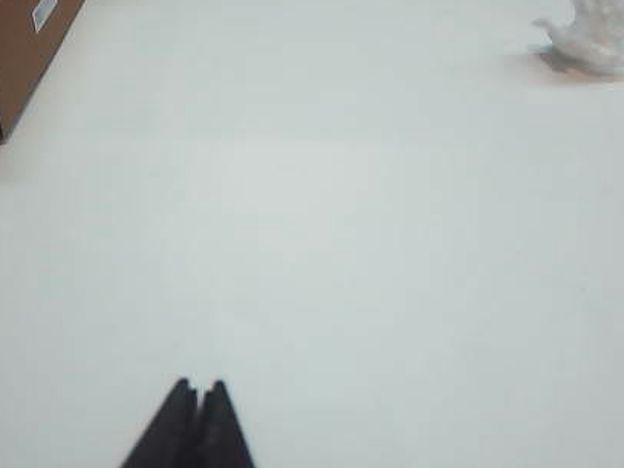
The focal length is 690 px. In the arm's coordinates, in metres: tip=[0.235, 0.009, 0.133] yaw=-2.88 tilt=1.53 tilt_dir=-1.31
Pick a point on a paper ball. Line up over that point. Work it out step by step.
Paper ball: at (589, 31)
Where the gripper would land: below the image
Error right in the image ≈ 0.182 m
Error up in the image ≈ 0.301 m
Image right, in the arm's axes = (cos(yaw), sin(yaw)) = (cos(-2.88), sin(-2.88)) = (-0.966, -0.259)
Image up, in the arm's axes = (-sin(yaw), cos(yaw)) = (0.259, -0.966)
Move = error right * image right + error up * image up = 0.182 * (-0.966, -0.259) + 0.301 * (0.259, -0.966) = (-0.098, -0.338) m
Goal = tip + move = (0.235, 0.009) + (-0.098, -0.338) = (0.137, -0.329) m
Length of the move = sqrt((-0.098)^2 + (-0.338)^2) = 0.352 m
Lined up before moving (within 0.02 m)? 0.352 >= 0.02, so no
